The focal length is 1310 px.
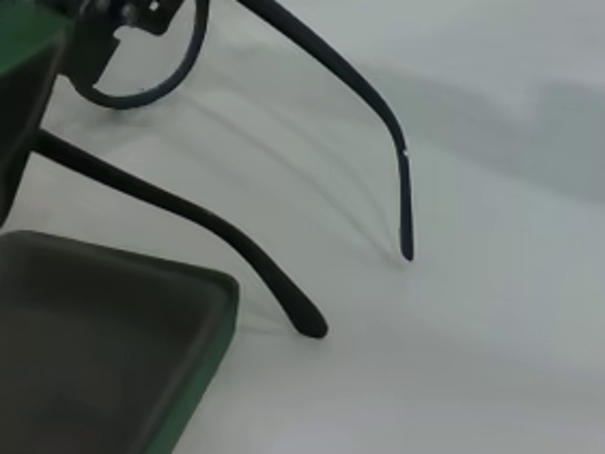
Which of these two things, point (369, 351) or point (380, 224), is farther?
point (380, 224)

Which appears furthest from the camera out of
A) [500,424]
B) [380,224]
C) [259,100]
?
[259,100]

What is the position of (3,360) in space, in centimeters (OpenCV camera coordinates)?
(-6.9, 3.1, 30.6)

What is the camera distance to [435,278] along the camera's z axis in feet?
1.250

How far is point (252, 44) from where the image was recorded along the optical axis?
1.787 feet

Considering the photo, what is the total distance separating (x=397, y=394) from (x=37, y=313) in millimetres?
90

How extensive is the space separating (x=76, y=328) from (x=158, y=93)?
0.174 meters

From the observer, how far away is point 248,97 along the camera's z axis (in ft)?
1.605

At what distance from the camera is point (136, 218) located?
0.391 meters

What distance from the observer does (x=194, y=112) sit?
469 mm

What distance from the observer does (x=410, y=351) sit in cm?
34.3

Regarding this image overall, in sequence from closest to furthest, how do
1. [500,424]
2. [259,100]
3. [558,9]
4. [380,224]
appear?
[500,424] < [380,224] < [259,100] < [558,9]

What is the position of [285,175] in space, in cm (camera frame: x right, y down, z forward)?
(-0.6, -1.7, 43.2)

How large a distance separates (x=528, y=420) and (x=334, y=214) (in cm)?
11.3

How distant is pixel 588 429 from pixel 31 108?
0.155 m

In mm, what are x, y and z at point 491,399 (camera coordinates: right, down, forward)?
(47, 43, 327)

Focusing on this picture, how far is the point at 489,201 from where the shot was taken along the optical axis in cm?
43.4

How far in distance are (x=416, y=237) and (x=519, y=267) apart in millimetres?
33

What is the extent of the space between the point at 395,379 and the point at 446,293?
0.051m

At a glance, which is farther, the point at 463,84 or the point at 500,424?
the point at 463,84

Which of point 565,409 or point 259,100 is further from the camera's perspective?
point 259,100

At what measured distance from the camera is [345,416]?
313 mm

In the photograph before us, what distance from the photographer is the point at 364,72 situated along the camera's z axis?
53.1 cm
